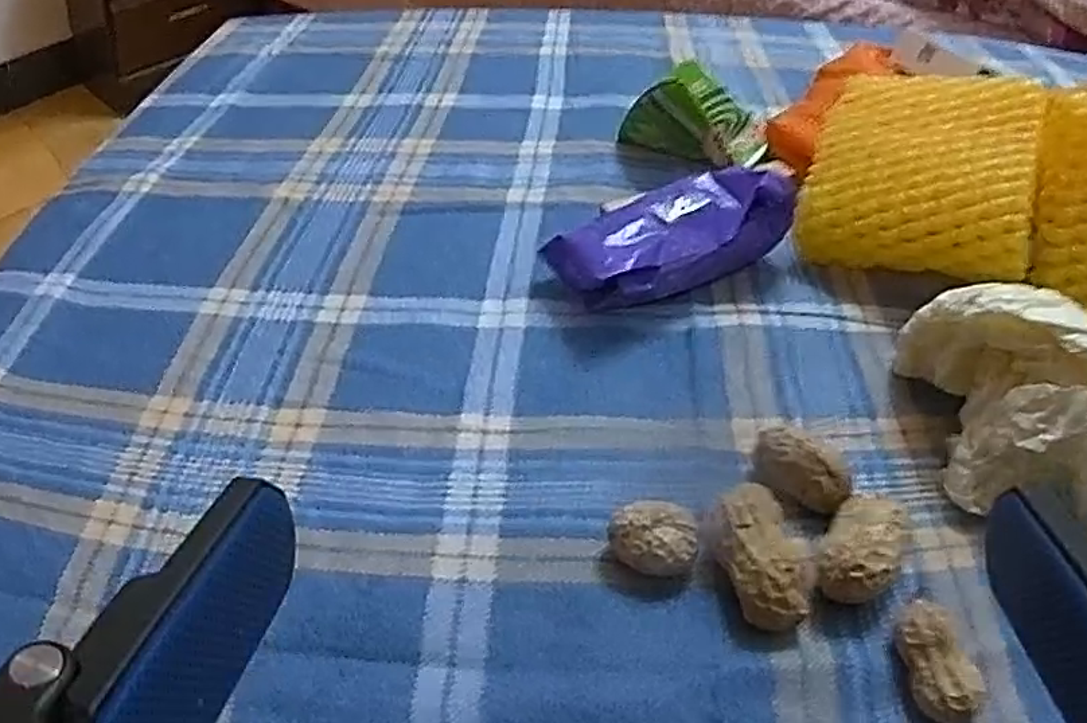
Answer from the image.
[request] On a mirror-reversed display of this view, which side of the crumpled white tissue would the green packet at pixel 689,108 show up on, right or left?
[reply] Right.
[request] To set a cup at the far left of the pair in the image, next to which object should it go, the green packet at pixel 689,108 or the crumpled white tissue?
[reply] The green packet.
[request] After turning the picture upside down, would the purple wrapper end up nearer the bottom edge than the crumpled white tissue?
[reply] Yes.
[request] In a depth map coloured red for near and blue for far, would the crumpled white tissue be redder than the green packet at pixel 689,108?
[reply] Yes.
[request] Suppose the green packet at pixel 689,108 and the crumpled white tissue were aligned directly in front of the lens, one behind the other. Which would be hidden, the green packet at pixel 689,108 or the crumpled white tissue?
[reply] The green packet.
